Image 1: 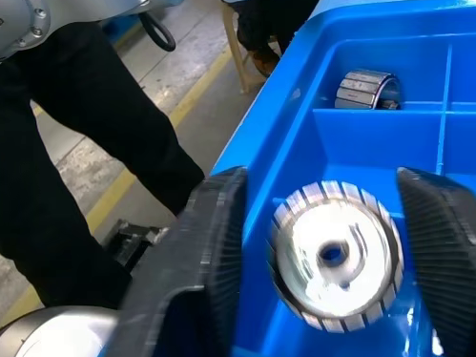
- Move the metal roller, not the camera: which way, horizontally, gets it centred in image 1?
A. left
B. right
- A. left
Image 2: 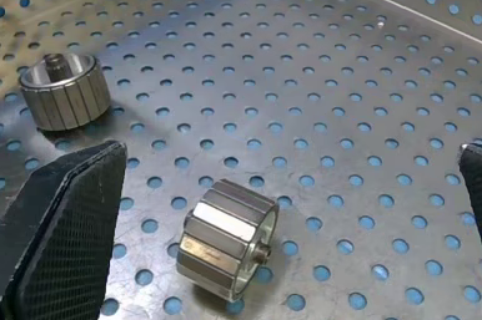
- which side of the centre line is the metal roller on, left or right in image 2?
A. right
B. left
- B. left
